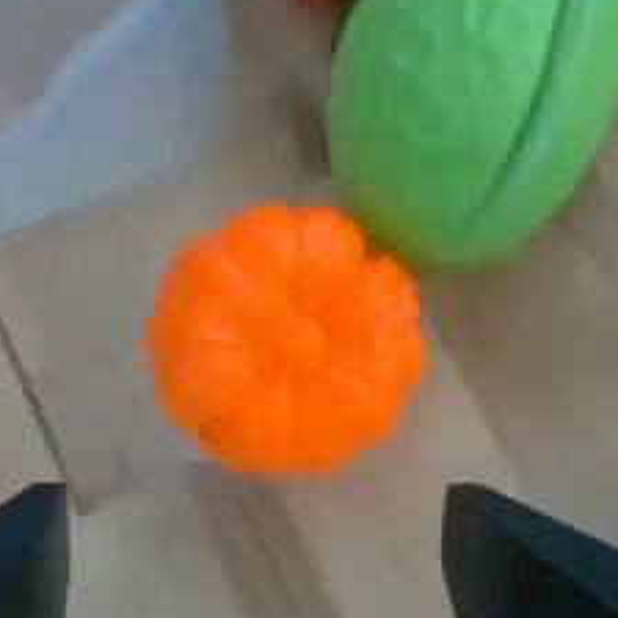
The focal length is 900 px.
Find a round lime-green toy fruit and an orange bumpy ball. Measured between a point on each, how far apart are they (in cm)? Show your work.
Round lime-green toy fruit: pixel (484, 42), depth ≈ 14.8 cm
Orange bumpy ball: pixel (288, 340), depth ≈ 15.8 cm
Difference across the image ≈ 5.8 cm
Depth difference = 15.8 − 14.8 = 1.0 cm
Straight-line distance = √(difference across the image² + depth difference²) = √(5.8² + 1.0²) = 5.9 cm
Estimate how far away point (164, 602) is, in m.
0.20
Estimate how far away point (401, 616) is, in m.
0.18
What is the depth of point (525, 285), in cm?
18.5
